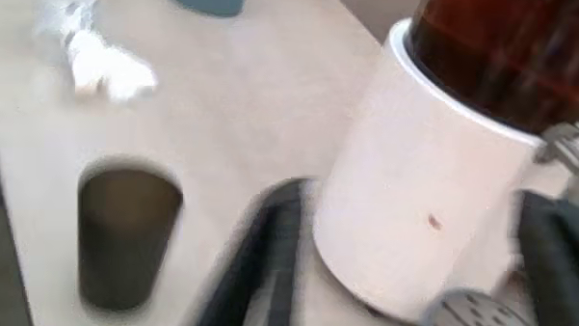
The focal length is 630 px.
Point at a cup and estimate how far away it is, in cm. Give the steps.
Pixel: (127, 194)
Edges: (130, 163), (130, 310)
Span in pixels = 310 − 163 = 147 px
Actual span ≈ 12.0 cm
Depth = focal length × actual span / span in pixels = 630 × 12.0 / 147 = 51.4 cm
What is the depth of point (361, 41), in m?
1.117
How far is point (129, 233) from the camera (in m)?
0.449
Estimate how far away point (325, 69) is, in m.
0.992
